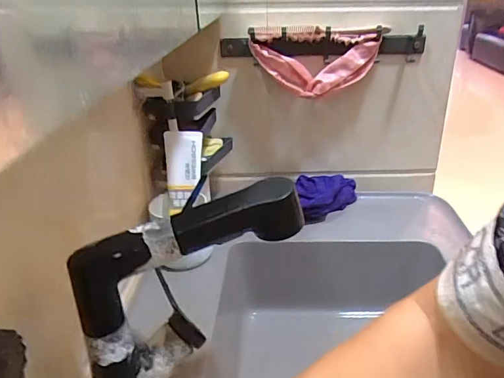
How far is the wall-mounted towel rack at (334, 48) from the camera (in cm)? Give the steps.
Edge pixels: (219, 47), (425, 43)
Real size ≈ 34.1 cm
Size in pixels = √((425 − 219)² + (47 − 43)²) = 206 px
Focal length ≈ 420 px
Depth = focal length × real size ÷ size in pixels = 420 × 34.1 ÷ 206 = 69.5 cm
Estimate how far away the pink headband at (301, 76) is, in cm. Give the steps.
Edge pixels: (249, 50), (381, 39)
Real size ≈ 21.8 cm
Size in pixels = √((381 − 249)² + (50 − 39)²) = 132 px
Depth = focal length × real size ÷ size in pixels = 420 × 21.8 ÷ 132 = 69.4 cm
